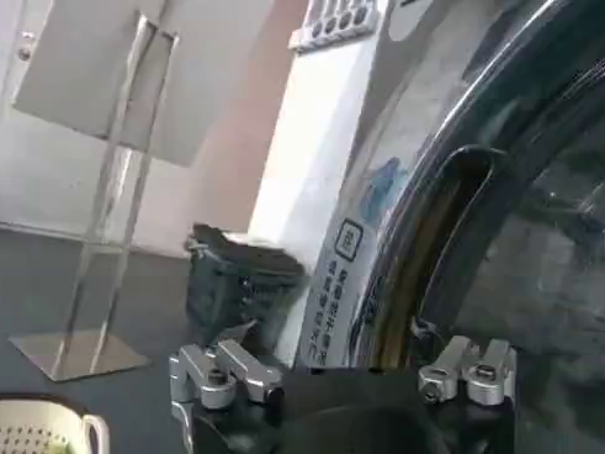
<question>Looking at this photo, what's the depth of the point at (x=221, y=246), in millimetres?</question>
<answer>1611 millimetres</answer>
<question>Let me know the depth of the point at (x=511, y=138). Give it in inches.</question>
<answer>8.3 inches</answer>
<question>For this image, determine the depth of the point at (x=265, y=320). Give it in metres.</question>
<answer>1.679 metres</answer>
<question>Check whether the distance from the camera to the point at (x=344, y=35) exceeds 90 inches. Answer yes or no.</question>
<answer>no</answer>
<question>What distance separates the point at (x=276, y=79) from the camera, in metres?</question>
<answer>2.287 metres</answer>
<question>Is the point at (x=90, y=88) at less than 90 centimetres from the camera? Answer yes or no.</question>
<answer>no</answer>
